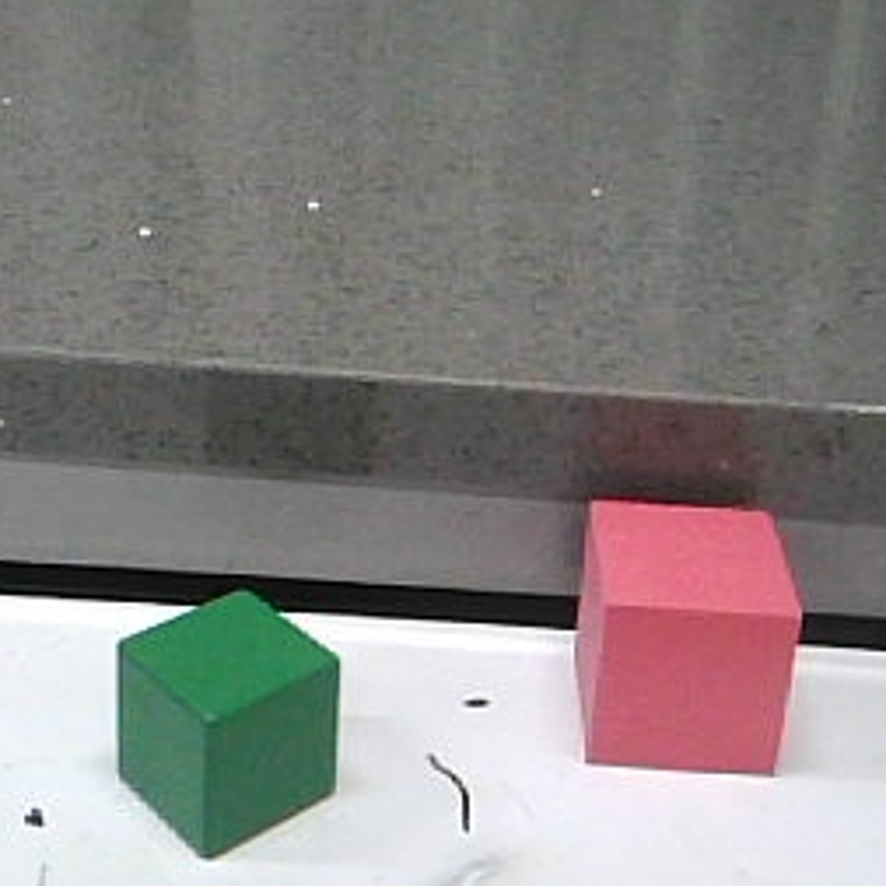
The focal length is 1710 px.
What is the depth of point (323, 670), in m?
0.493
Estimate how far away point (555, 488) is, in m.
0.583
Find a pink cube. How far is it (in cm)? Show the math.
Location: (688, 632)
Opposite edges: (679, 768), (697, 510)
Span in pixels = sqrt((697 - 679)**2 + (768 - 510)**2) = 259 px
True span ~ 8.1 cm
Depth = focal length * true span / span in pixels = 1710 * 8.1 / 259 = 53.5 cm
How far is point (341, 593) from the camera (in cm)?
60.6
